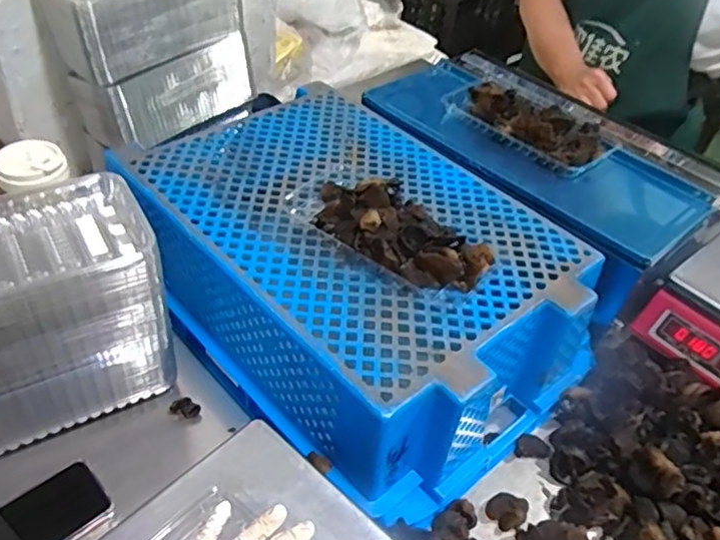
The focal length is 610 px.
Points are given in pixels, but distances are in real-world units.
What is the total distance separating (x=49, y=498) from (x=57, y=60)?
0.577 m

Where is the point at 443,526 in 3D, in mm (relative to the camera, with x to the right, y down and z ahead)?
(85, 265, 613)

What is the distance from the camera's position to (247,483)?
518 millimetres

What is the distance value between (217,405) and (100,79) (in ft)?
1.519

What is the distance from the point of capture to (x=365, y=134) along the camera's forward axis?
2.825ft

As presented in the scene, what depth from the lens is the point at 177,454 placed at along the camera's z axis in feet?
2.188

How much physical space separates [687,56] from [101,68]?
0.940 metres

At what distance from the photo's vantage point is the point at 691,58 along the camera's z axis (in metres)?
1.091

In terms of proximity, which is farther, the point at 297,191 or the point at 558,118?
the point at 558,118

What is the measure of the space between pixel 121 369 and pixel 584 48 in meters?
1.001

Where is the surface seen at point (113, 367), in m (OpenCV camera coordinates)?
(-0.258, 0.102, 0.613)

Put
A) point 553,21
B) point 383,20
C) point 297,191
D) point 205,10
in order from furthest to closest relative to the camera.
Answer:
point 383,20
point 553,21
point 205,10
point 297,191

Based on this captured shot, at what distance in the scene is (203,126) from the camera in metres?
0.861

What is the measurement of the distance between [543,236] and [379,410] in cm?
32.8

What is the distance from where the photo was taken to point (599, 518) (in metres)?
0.646

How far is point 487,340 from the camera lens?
603 mm

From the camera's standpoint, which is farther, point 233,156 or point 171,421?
point 233,156

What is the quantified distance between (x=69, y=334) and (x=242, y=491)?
0.739 ft

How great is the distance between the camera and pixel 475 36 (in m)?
1.644

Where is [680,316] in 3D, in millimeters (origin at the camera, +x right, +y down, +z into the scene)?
(414, 62, 808)

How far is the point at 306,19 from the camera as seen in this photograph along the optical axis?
1.359 meters

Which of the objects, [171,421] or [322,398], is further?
[171,421]

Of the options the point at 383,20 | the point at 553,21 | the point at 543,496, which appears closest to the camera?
the point at 543,496
